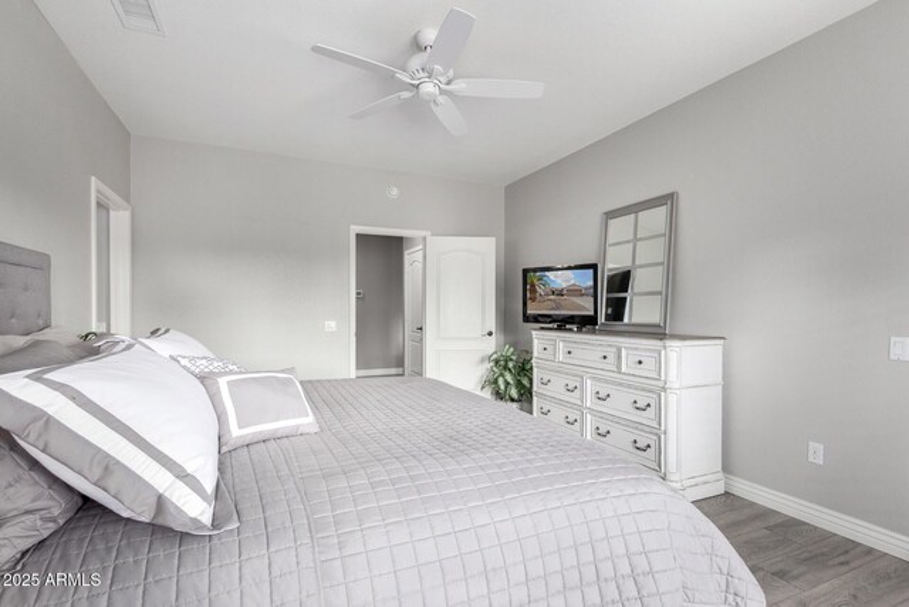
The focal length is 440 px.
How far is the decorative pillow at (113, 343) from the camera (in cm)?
137.2
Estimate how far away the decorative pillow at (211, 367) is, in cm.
177.1
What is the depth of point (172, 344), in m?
1.894
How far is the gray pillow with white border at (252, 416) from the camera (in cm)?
143.9
